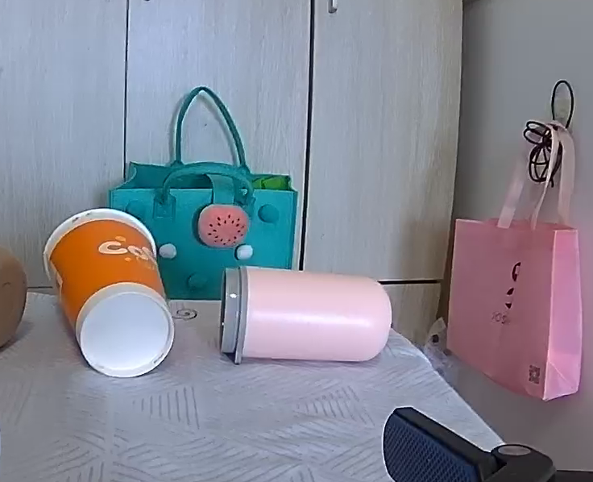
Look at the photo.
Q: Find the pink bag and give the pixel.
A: <516, 306>
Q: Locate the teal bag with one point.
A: <205, 234>
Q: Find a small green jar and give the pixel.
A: not in frame
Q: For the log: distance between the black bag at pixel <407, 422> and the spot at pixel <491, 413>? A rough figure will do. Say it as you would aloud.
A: black bag not found
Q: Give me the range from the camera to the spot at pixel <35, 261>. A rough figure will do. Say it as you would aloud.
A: one thousand forty millimetres
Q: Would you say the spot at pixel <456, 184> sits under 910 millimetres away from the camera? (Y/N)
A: N
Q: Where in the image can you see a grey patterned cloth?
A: <182, 444>
